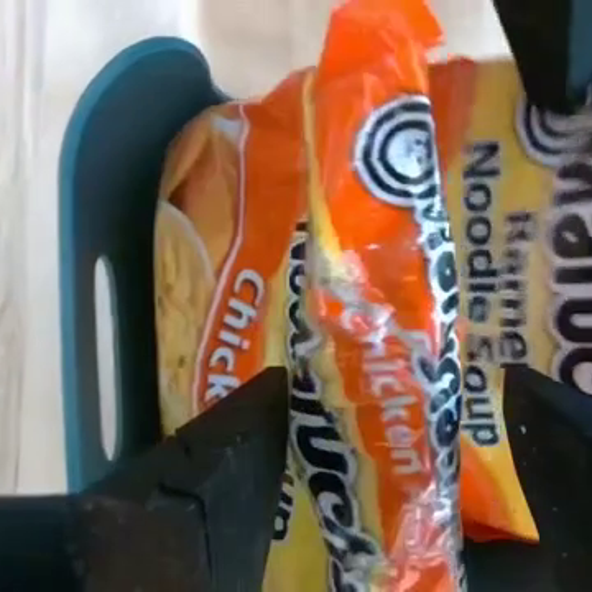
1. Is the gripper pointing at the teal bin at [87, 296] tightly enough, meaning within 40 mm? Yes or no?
no
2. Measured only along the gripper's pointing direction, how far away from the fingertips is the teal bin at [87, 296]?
About 0.8 cm along the axis.
